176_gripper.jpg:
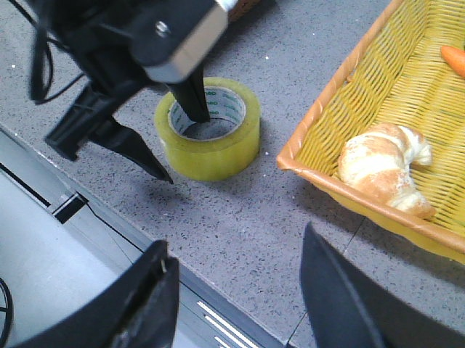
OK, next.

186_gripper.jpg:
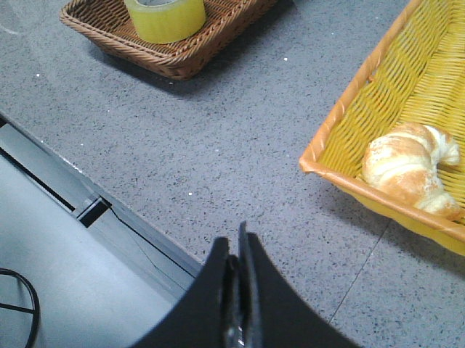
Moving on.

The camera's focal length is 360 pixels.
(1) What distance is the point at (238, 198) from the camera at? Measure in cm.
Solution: 36.4 cm
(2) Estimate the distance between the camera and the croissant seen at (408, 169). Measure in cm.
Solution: 28.7 cm
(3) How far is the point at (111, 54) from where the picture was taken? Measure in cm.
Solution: 53.4 cm
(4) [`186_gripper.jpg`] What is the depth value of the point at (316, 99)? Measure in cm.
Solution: 43.8 cm
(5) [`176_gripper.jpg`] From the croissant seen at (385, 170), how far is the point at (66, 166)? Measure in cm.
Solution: 32.6 cm
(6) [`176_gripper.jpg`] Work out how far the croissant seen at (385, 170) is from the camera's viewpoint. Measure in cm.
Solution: 29.2 cm
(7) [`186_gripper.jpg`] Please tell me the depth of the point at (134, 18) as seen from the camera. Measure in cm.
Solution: 51.1 cm
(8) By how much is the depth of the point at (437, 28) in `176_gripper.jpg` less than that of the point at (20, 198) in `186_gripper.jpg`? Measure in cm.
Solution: 107.6 cm
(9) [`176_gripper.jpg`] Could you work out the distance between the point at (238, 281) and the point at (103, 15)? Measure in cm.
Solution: 22.8 cm
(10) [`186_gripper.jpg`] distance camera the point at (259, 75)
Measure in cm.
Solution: 47.7 cm
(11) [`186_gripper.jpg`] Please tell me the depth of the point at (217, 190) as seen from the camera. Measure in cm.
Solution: 37.4 cm
